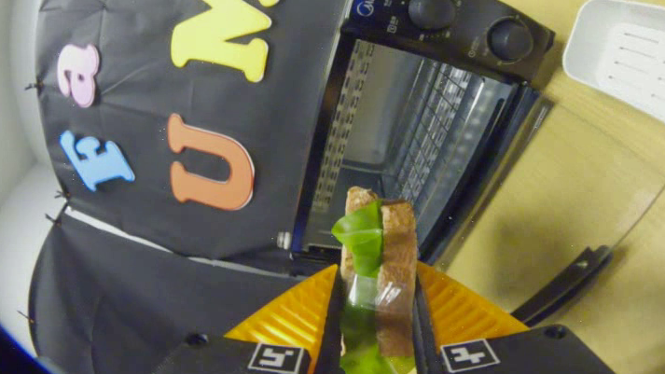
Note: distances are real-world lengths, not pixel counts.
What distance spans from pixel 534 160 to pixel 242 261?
1132mm

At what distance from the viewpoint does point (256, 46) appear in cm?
63.3

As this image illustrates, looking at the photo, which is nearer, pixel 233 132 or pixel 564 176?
pixel 564 176

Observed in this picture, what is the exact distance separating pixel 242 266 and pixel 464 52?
1176 mm

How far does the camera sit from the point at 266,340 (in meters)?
0.083

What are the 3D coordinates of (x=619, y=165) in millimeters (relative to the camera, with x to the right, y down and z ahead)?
(192, -7, 132)

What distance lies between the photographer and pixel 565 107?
0.189 meters

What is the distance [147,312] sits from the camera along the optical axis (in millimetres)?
945

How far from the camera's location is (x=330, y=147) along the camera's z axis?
0.268m

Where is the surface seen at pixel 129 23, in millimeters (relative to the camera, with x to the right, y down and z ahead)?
(-604, -482, 582)

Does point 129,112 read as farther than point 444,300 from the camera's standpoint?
Yes

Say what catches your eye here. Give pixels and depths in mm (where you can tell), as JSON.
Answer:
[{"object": "sandwich", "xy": [379, 270], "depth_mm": 117}, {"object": "electric oven", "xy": [416, 112]}]

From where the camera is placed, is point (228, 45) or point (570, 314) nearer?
point (570, 314)

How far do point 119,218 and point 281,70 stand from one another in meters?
1.040

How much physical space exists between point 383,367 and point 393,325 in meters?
0.026

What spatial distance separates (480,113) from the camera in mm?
268

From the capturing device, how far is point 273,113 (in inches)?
29.40

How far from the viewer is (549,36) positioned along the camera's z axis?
0.184m
